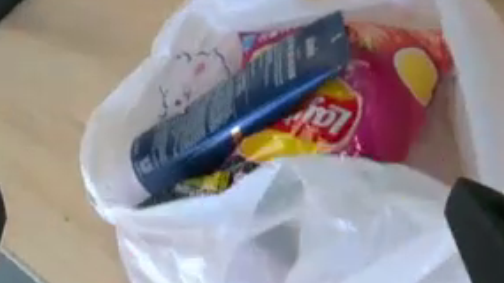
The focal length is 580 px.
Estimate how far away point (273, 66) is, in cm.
36.9
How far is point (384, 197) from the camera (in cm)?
26.5
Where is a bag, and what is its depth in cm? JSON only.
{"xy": [257, 269], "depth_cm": 29.4}
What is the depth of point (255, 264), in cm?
29.5
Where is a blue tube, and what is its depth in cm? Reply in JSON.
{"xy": [183, 147], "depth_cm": 38.8}
